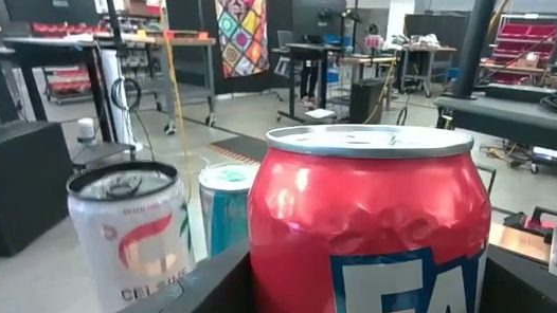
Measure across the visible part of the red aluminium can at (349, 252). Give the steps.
Real span ~ 5.4 cm
Edges: (251, 252), (483, 252)
Apparent span = 483 - 251 = 232 px
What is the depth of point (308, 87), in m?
4.671
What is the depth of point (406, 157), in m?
0.068
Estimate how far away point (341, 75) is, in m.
5.040
